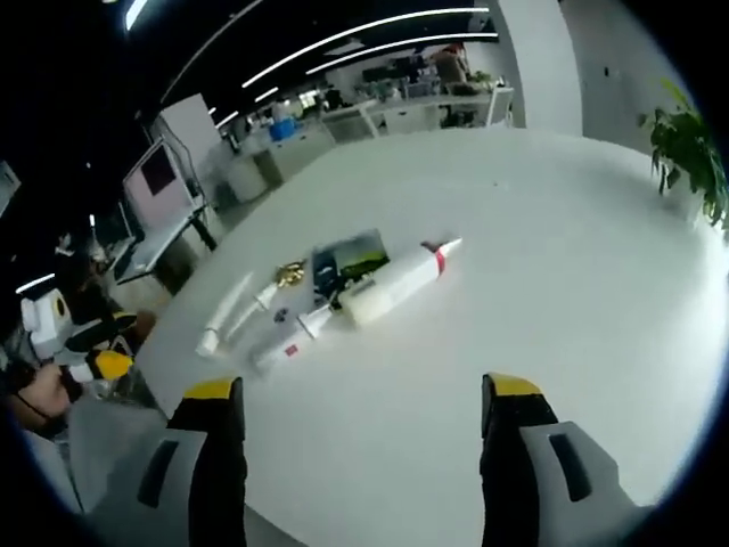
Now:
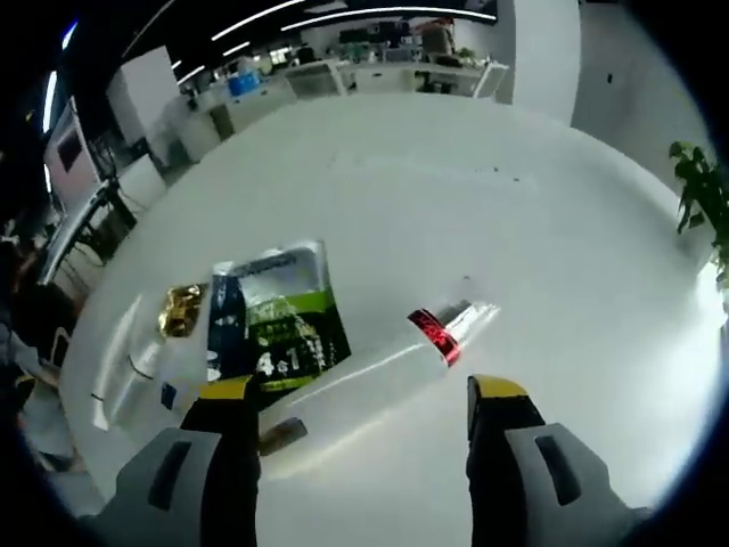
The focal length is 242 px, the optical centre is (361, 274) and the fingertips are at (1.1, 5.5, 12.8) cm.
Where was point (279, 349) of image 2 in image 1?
[358, 275]
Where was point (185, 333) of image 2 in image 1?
[295, 282]
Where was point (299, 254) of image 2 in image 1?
[363, 237]
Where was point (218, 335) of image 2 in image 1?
[320, 278]
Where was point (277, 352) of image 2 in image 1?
[356, 277]
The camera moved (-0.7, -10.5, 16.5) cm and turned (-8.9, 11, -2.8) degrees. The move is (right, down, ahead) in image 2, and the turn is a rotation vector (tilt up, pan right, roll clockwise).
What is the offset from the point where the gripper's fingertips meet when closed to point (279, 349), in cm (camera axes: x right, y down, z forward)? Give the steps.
Match in image 1: (358, 275)
Lens distortion: small
With the camera's turn undone = (358, 275) rotated by (8.9, -11, 2.8) degrees = (311, 235)
Disparity in y = 235 − 349 = -114 px
Pixels from centre = 235 − 274 = -39 px
Depth = (focal length × move down − pixels from centre × move ahead) / disparity = (242 × (-10.5) − (-39) × 16.5) / (-114) = (-2541 − (-643.5)) / (-114) = -1897.5 / (-114) = 16.6 cm
Right of the camera ≈ -6.1 cm
Down from the camera ≈ 5.6 cm
From the fingertips = (right, down, depth) − fingertips = (-6.1, 5.6, 16.6) − (1.1, 5.5, 12.8) = (-7.2, 0.1, 3.8) cm
Between the fingers? no
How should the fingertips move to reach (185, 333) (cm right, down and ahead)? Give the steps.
Match in image 1: (295, 282)
Lens distortion: too large to triangulate
Depth ≈ 18.0 cm
Right of the camera ≈ -16.7 cm
Down from the camera ≈ 5.6 cm
From the fingertips = (right, down, depth) − fingertips = (-16.7, 5.6, 18.0) − (1.1, 5.5, 12.8) = (-17.8, 0.1, 5.2) cm
Between the fingers? no
